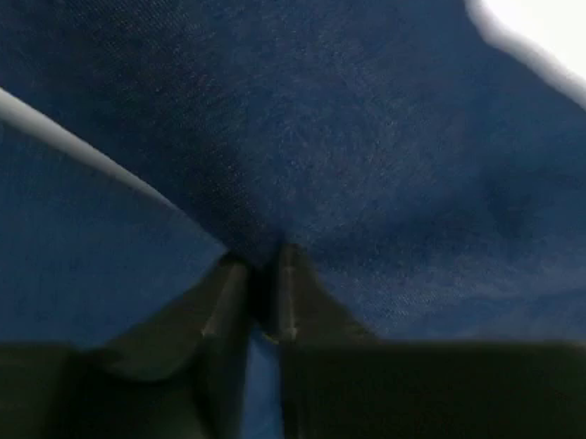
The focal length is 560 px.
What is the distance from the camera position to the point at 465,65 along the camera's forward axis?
20.4 cm

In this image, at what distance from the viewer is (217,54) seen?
0.530ft

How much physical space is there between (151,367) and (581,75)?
0.253 meters

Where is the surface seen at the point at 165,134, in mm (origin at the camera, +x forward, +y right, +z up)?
(169, -39, 26)

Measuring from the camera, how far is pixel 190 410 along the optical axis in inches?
2.82

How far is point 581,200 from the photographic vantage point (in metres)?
0.242

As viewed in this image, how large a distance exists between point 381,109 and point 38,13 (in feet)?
0.363

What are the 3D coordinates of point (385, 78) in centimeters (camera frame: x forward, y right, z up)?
(18.7, 3.1, 4.8)

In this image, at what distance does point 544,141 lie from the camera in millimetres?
227

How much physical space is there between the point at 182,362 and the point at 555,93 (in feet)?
0.691

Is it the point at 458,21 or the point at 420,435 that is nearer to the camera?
the point at 420,435

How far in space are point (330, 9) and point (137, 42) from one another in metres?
0.060

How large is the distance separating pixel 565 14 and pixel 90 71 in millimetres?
198

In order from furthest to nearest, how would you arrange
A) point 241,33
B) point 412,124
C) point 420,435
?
point 412,124 > point 241,33 > point 420,435

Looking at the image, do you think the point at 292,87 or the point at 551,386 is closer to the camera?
the point at 551,386

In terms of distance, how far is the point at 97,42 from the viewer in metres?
0.158

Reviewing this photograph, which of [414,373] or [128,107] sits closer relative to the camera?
[414,373]

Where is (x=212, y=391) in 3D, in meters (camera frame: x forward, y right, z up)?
(0.086, -0.012, -0.027)

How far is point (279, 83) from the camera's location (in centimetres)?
17.0

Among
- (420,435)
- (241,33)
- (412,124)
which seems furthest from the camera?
(412,124)

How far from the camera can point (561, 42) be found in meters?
0.242

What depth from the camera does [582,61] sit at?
0.817 ft

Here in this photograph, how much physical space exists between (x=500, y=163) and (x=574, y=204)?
0.047 metres
